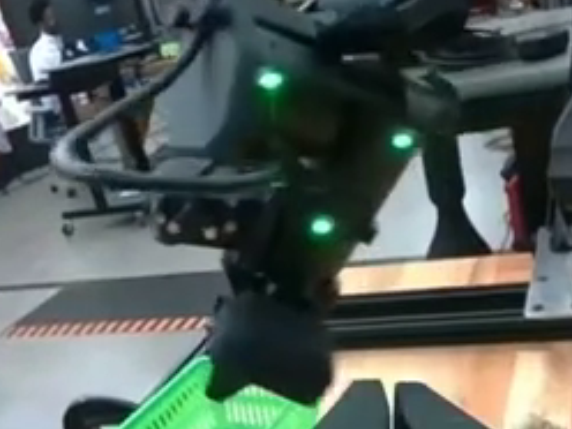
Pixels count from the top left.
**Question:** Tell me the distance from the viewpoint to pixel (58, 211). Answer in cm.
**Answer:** roughly 526.0 centimeters

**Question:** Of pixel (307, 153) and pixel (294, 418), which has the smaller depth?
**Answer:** pixel (307, 153)

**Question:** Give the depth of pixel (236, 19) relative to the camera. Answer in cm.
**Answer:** roughly 32.4 centimeters

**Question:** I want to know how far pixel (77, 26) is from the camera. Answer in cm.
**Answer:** roughly 414.9 centimeters

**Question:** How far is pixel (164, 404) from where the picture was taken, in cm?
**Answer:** roughly 53.2 centimeters

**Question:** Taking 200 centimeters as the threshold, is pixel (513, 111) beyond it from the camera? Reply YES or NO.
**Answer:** NO

